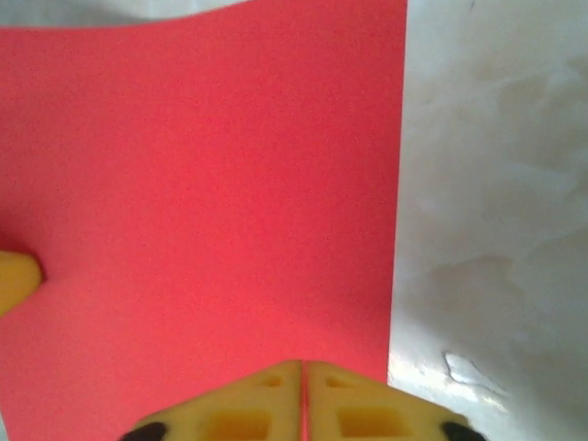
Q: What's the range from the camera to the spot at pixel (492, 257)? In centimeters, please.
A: roughly 9.4 centimeters
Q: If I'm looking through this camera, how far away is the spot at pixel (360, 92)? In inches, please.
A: roughly 4.3 inches
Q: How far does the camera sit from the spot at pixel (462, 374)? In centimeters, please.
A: roughly 10.1 centimeters
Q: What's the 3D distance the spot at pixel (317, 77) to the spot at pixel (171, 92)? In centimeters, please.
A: roughly 6.2 centimeters
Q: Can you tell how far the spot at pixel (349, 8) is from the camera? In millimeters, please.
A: roughly 109 millimeters
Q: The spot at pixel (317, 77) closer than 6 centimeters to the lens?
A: nope
